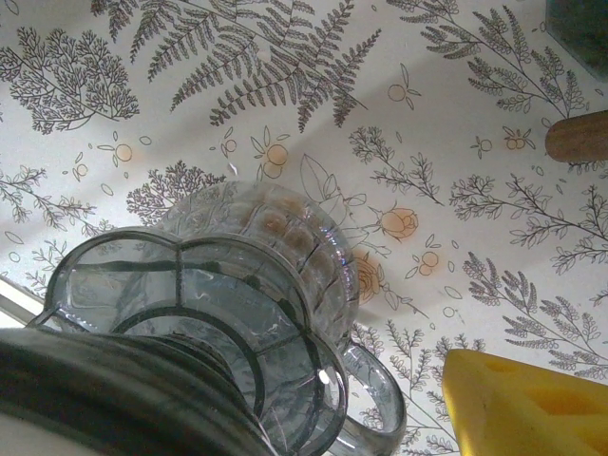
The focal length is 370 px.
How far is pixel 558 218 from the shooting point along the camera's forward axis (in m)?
0.191

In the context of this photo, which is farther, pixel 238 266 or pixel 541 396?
pixel 238 266

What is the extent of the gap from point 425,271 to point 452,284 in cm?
1.7

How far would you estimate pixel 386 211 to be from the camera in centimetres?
19.4

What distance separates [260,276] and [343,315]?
0.332 feet

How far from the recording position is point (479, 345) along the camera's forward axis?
0.206 meters

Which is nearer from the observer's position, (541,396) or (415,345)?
(541,396)

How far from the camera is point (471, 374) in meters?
0.079

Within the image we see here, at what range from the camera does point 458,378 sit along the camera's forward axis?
86mm

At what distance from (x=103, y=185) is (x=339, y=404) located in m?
0.168

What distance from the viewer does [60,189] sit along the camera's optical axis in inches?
7.90

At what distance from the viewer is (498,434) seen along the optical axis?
70 mm

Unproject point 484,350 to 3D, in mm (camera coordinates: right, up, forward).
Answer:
(100, -69, 206)

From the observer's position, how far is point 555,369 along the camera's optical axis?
0.677 ft

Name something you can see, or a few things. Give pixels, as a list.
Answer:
- glass mug (276,238)

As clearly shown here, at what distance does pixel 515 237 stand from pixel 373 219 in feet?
0.246

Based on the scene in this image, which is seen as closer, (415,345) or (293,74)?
(293,74)

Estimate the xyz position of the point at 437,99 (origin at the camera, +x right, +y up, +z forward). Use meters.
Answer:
(0.065, 0.064, 0.183)
